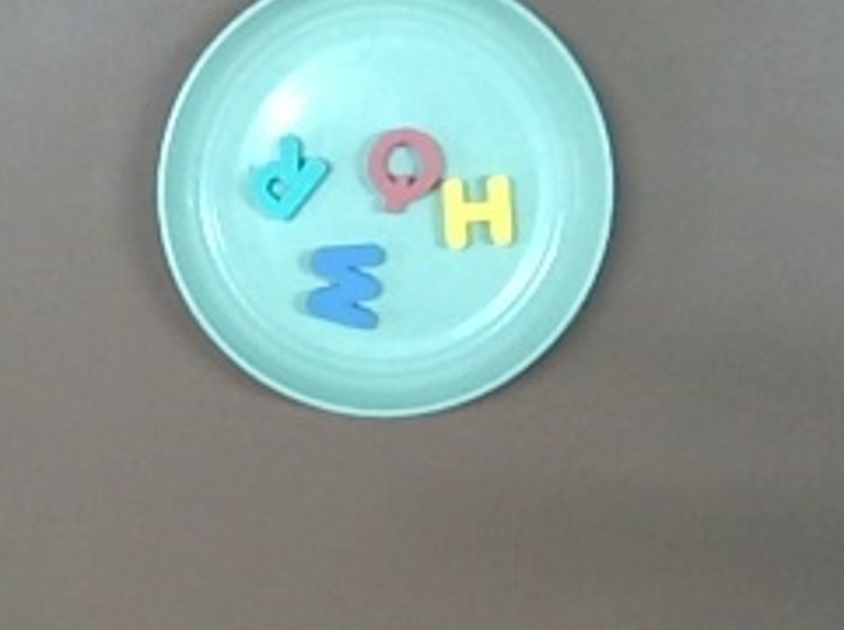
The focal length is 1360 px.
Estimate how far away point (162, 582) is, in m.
0.653
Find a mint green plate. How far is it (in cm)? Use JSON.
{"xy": [348, 57], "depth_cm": 61.0}
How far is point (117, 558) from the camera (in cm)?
65.3
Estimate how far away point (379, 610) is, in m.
0.649
